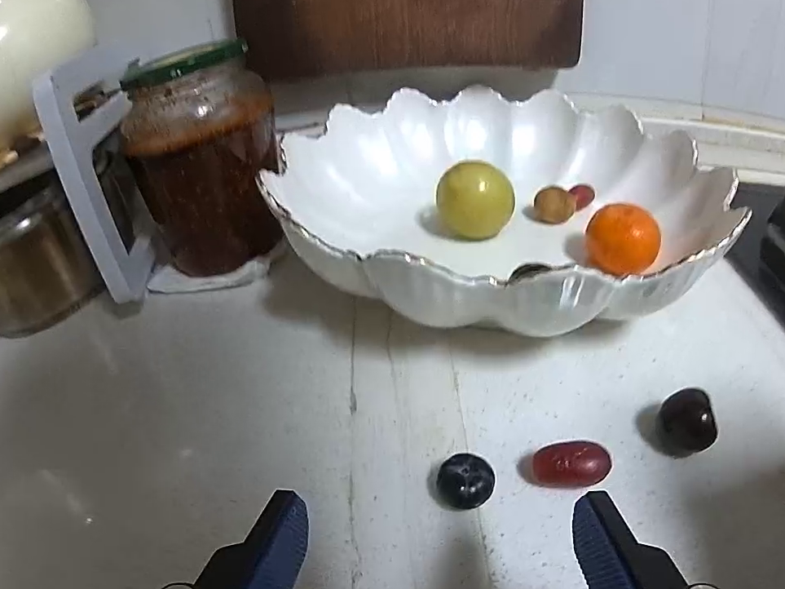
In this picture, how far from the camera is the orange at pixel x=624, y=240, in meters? Approx. 0.258 m.
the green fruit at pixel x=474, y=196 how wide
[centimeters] Approx. 4.8 cm.
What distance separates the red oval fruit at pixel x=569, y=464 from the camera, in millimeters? Approx. 187 mm.
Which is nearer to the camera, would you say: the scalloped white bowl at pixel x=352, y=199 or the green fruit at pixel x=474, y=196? The green fruit.
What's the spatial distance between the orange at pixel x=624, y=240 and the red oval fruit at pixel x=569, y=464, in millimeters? Approx. 140 mm.
